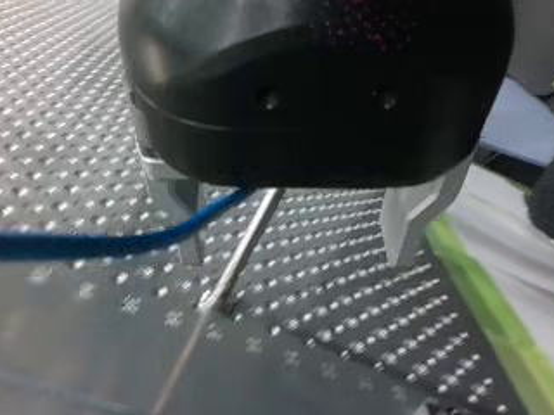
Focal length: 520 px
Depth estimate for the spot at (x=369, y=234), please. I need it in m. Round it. 0.42 m
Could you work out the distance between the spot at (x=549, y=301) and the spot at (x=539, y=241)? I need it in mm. 275 mm
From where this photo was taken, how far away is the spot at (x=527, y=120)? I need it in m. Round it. 1.12 m
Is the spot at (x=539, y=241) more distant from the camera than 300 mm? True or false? true
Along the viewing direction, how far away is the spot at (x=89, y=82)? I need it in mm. 427 mm
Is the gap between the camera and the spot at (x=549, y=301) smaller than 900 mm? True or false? true
